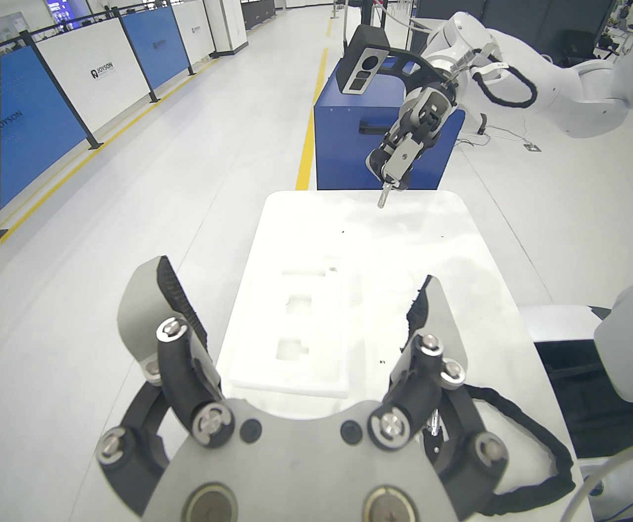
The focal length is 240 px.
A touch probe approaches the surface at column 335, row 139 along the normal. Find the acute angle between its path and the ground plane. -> 2°.
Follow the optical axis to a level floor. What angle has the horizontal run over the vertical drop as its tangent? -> 40°.
